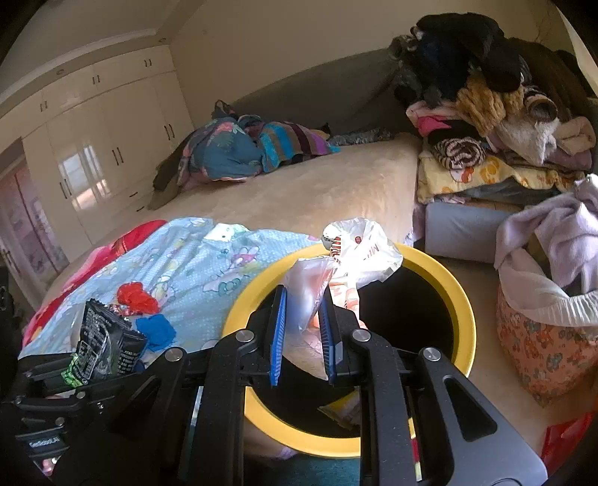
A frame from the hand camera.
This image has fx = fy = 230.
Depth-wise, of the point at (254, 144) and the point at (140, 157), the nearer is the point at (254, 144).
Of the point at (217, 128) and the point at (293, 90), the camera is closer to the point at (217, 128).
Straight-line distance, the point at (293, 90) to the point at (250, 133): 59.0 centimeters.
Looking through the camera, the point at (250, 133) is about 131.7 centimeters away.
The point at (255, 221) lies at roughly 61.4 centimeters from the camera.
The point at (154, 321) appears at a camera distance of 27.6 centimeters.
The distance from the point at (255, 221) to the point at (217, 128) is 84.2 centimeters.
